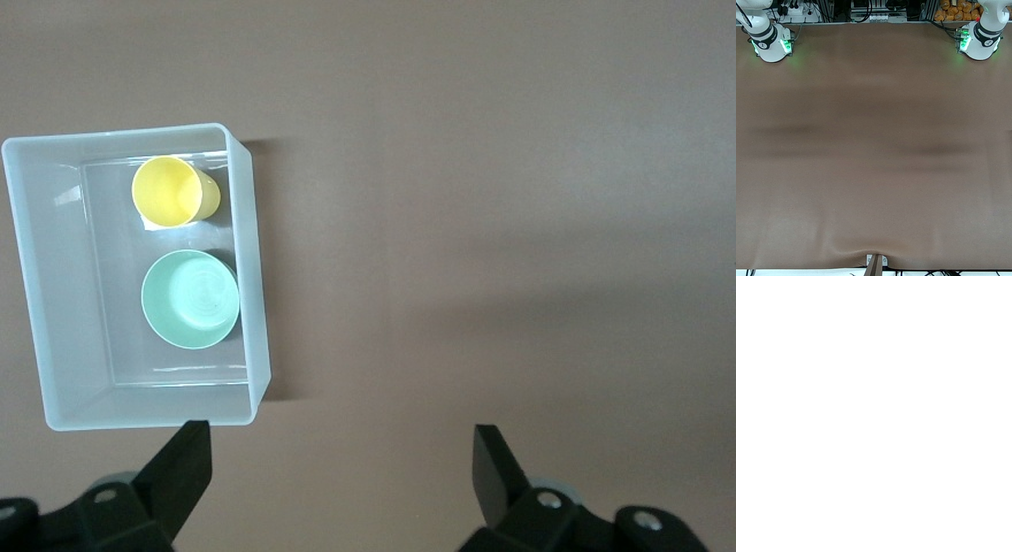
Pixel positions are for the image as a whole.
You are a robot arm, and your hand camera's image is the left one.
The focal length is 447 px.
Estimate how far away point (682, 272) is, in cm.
54.5
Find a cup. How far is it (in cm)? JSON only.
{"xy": [172, 191], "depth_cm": 52.4}
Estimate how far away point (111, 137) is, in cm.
45.4
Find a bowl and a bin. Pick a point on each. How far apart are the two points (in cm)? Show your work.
Bowl: at (191, 300), depth ~ 57.2 cm
Bin: at (46, 288), depth ~ 50.7 cm
Difference across the image ~ 14.2 cm
Depth difference = 57.2 - 50.7 = 6.5 cm
Total distance = sqrt(difference across the image**2 + depth difference**2) = sqrt(14.2**2 + 6.5**2) = 15.6 cm
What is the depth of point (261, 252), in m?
0.56
